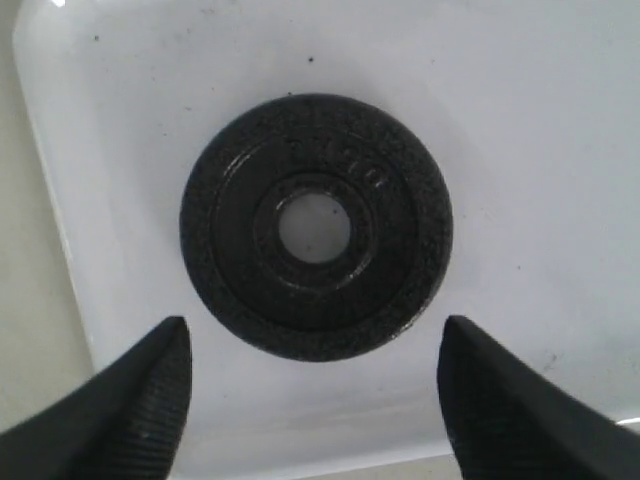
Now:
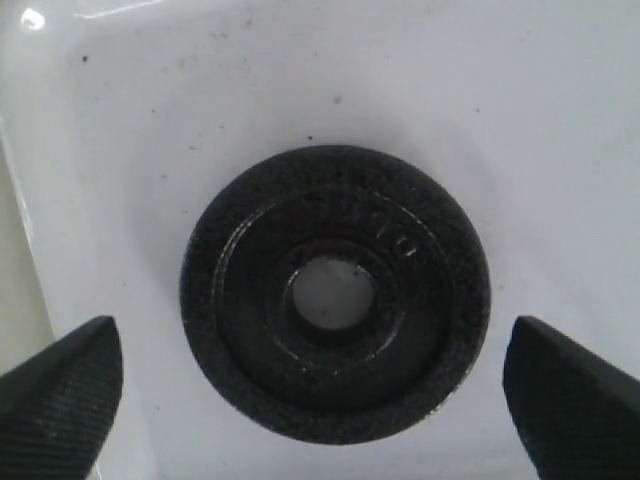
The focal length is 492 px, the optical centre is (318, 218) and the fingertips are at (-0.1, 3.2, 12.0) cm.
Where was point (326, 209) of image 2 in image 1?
[304, 148]
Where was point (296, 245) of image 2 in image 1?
[279, 181]
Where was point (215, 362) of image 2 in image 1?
[212, 289]
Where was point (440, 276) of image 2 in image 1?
[405, 202]
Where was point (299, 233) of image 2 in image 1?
[281, 170]
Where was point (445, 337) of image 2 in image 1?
[413, 255]
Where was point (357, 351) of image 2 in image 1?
[337, 272]
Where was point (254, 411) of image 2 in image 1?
[248, 332]
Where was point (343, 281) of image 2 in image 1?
[323, 218]
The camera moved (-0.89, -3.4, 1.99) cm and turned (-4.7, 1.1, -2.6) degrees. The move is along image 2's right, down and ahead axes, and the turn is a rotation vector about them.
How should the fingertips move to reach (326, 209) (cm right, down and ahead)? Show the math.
Same point in image 1: (304, 148)
Lens distortion: small
With the camera's turn undone = (304, 148) rotated by (4.7, -1.1, 2.6) degrees = (298, 105)
Parallax in y = 105 - 209 = -104 px
Pixels from centre = 105 - 218 = -113 px
Depth = (focal length · move down - pixels from centre · move ahead) / parallax = (492 · (-3.4) - (-113) · 1.99) / (-104) = (-1672.8 - (-224.87)) / (-104) = -1447.93 / (-104) = 13.9 cm
Right of the camera = (x - centre x) · depth / focal length = (326 - 318) · 13.9 / 492 = 0.2 cm
Down from the camera = (y - centre y) · depth / focal length = (209 - 218) · 13.9 / 492 = -0.3 cm
From the fingertips = (right, down, depth) - fingertips = (0.2, -0.3, 13.9) - (-0.1, 3.2, 12.0) = (0.3, -3.5, 1.9) cm
Between the fingers? no
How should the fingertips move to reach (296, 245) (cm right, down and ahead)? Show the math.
Same point in image 1: (279, 181)
Lens distortion: small
With the camera's turn undone = (279, 181) rotated by (4.7, -1.1, 2.6) degrees = (272, 138)
Parallax in y = 138 - 245 = -107 px
Pixels from centre = 138 - 218 = -80 px
Depth = (focal length · move down - pixels from centre · move ahead) / parallax = (492 · (-3.4) - (-80) · 1.99) / (-107) = (-1672.8 - (-159.2)) / (-107) = -1513.6 / (-107) = 14.1 cm
Right of the camera = (x - centre x) · depth / focal length = (296 - 318) · 14.1 / 492 = -0.6 cm
Down from the camera = (y - centre y) · depth / focal length = (245 - 218) · 14.1 / 492 = 0.8 cm
From the fingertips = (right, down, depth) - fingertips = (-0.6, 0.8, 14.1) - (-0.1, 3.2, 12.0) = (-0.5, -2.4, 2.1) cm
Between the fingers? no
